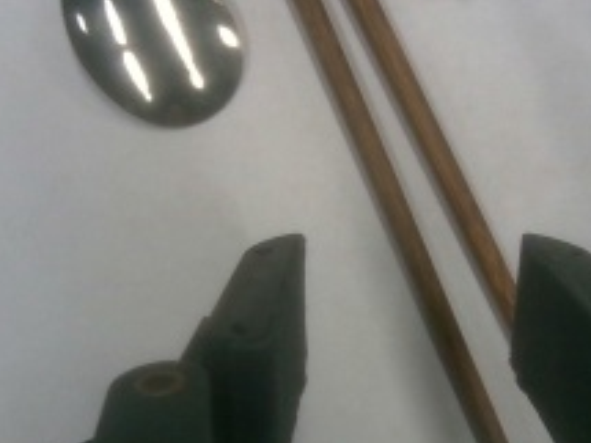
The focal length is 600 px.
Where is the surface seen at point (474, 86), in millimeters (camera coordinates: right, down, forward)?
(45, -34, 148)

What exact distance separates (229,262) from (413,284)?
1.76 inches

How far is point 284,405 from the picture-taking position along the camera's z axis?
7.7 centimetres

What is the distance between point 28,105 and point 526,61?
0.125 m

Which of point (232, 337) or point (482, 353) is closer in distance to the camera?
point (232, 337)

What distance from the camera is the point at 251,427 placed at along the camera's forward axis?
7.2 cm

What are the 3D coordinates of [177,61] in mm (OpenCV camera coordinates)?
(-29, -39, 153)

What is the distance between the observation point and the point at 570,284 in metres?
0.079

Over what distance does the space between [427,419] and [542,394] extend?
5.7 cm

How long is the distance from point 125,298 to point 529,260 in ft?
0.317

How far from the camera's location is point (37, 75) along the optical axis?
156mm

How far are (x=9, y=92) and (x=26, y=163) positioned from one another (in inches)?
0.74

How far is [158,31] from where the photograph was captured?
0.154 m

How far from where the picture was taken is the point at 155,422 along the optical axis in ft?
0.205

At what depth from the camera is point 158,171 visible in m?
0.151

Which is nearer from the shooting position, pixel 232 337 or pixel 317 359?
pixel 232 337

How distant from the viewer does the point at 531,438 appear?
136mm

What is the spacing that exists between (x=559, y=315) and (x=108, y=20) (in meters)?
0.128

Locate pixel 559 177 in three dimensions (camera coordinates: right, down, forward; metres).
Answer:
(0.066, -0.011, 0.143)

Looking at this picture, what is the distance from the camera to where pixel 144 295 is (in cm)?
14.7

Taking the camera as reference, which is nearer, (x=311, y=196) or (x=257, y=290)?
(x=257, y=290)
